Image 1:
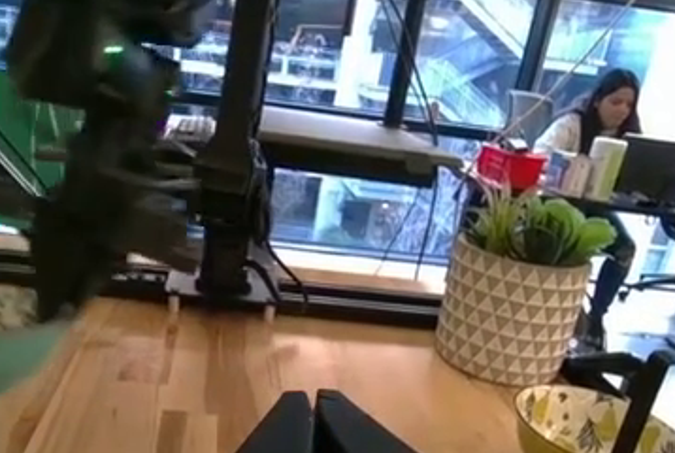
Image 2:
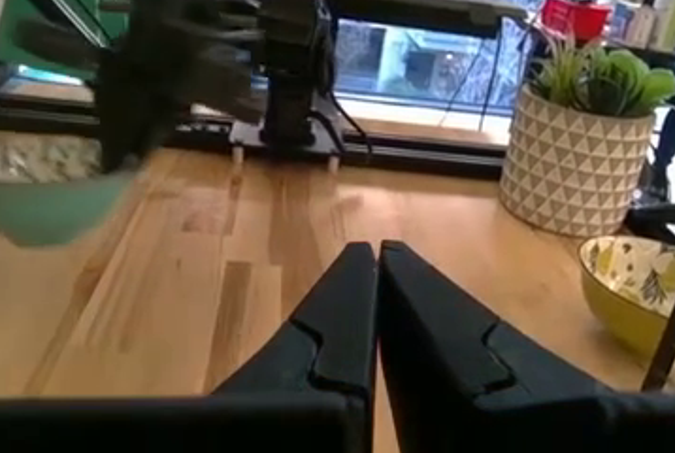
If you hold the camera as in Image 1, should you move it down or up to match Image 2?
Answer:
Down
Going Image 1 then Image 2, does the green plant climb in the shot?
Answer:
Yes
